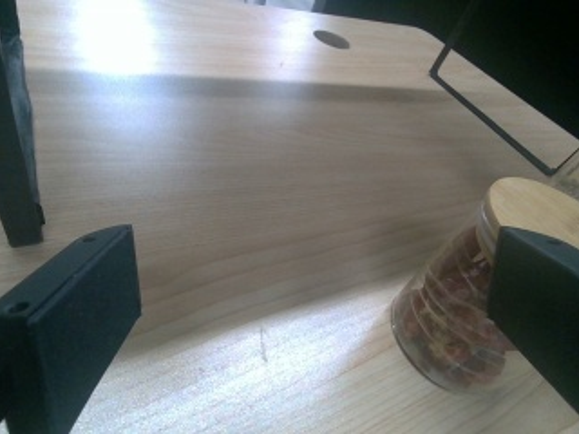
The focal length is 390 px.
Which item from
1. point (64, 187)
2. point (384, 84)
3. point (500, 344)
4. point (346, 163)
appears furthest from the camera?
point (384, 84)

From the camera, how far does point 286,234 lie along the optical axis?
20.6 centimetres

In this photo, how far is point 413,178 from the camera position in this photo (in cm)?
28.0

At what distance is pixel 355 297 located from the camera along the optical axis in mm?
189

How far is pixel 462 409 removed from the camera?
163mm

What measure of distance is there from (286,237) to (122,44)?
218mm

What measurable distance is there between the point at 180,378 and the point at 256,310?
0.042 metres

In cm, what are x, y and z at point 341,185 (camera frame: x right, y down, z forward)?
(3.2, -2.0, 25.1)

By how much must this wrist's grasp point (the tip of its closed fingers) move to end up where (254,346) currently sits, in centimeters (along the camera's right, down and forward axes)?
(-2.1, 4.4, 4.3)

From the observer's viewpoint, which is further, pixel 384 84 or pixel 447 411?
pixel 384 84

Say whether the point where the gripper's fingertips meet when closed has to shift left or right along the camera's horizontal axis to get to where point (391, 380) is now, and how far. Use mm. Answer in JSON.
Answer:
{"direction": "right", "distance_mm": 36}

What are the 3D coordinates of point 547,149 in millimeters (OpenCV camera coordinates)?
(252, -67, 390)

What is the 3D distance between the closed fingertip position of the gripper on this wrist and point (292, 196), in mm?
117

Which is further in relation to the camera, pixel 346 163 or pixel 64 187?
pixel 346 163

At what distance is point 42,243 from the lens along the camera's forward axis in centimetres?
16.2

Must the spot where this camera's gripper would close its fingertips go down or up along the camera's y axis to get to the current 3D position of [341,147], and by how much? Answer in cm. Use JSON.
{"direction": "up", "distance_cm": 5.7}

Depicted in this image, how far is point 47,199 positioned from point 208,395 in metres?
0.116

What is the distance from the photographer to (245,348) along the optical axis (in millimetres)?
155

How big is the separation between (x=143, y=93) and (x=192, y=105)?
0.033m

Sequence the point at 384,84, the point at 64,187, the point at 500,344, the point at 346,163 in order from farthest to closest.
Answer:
the point at 384,84
the point at 346,163
the point at 64,187
the point at 500,344

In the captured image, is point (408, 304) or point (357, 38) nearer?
point (408, 304)

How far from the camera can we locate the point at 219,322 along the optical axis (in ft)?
0.523

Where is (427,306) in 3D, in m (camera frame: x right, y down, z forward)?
(0.057, 0.037, 0.163)

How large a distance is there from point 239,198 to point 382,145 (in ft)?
0.453

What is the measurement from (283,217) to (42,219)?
0.370 feet

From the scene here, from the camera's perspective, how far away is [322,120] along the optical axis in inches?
11.97

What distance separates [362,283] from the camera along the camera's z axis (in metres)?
0.197
